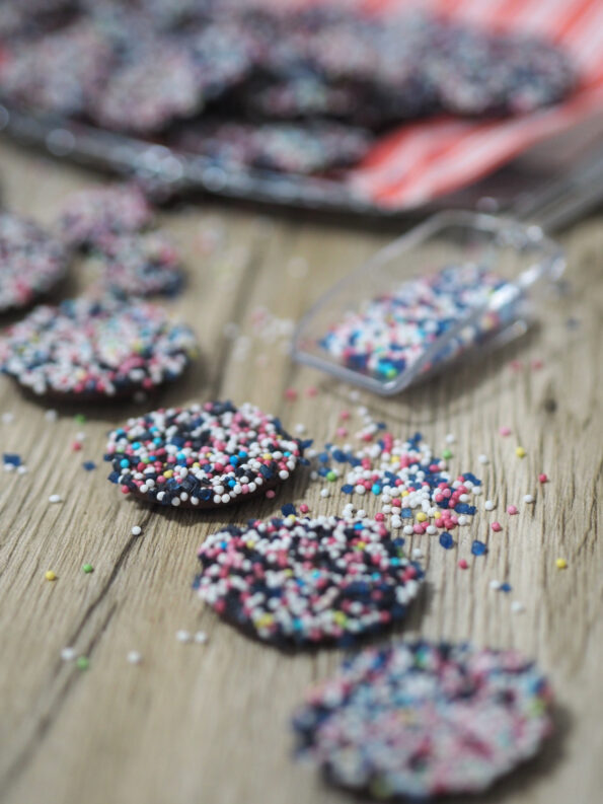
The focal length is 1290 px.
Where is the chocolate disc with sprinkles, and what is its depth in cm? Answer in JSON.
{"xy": [426, 719], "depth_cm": 20.8}
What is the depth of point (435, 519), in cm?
25.7
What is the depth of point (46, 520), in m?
0.26
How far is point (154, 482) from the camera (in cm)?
26.0
